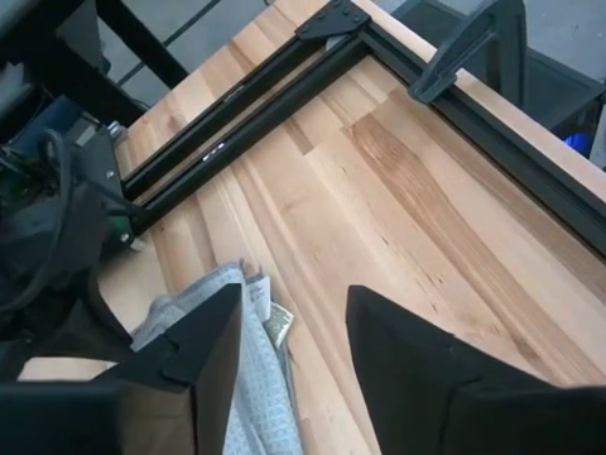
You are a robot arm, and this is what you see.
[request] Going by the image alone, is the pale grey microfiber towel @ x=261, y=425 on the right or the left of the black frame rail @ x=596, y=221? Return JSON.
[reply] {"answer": "left"}
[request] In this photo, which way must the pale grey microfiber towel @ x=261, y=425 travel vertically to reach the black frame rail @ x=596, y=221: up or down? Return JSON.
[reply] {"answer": "up"}
